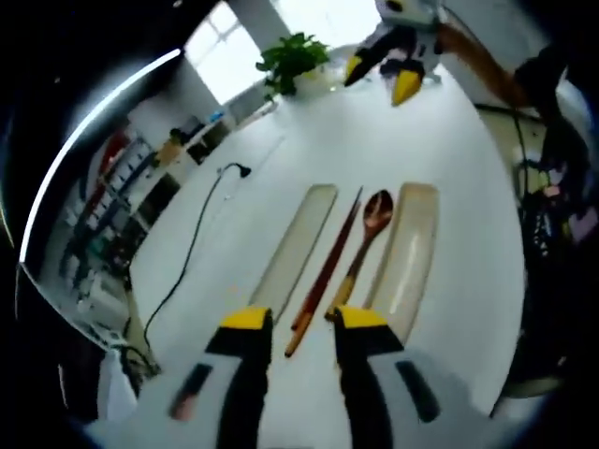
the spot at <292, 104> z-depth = 33in
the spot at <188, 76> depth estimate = 110in
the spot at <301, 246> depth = 11in
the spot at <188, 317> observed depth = 11in
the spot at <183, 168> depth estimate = 89in
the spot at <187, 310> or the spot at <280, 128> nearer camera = the spot at <187, 310>
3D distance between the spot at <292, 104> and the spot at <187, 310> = 37in
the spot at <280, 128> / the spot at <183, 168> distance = 90in
